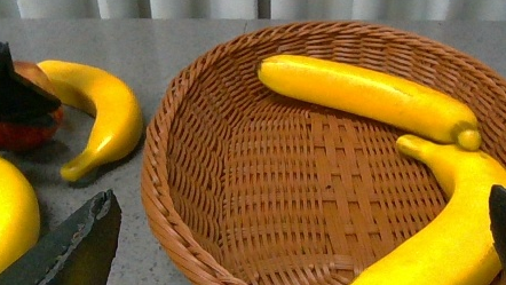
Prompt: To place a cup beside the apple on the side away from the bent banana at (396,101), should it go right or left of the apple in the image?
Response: left

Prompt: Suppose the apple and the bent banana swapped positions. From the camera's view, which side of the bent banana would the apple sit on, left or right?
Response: right

